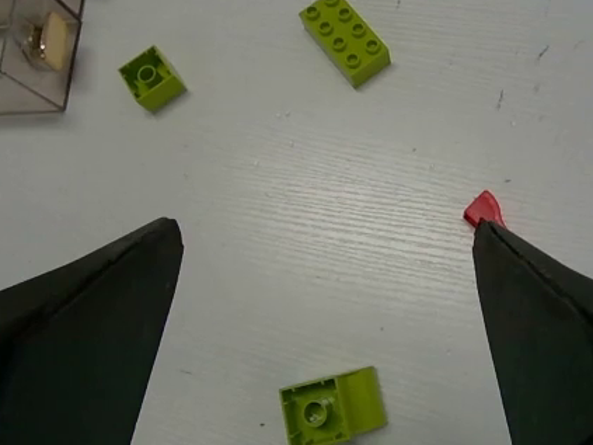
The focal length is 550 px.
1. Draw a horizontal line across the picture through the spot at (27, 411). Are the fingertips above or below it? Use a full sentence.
The fingertips appear above the spot at (27, 411) in the picture.
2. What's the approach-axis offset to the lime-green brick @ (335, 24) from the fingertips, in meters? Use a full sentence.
Projected onto the approach axis, the distance from the fingertips to the lime-green brick @ (335, 24) comes to 0.232 m.
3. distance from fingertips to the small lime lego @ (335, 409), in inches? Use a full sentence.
The small lime lego @ (335, 409) lies roughly 6.9 in from the fingertips.
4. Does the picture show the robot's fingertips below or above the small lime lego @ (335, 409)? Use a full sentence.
The robot's fingertips appear above the small lime lego @ (335, 409) in the picture.
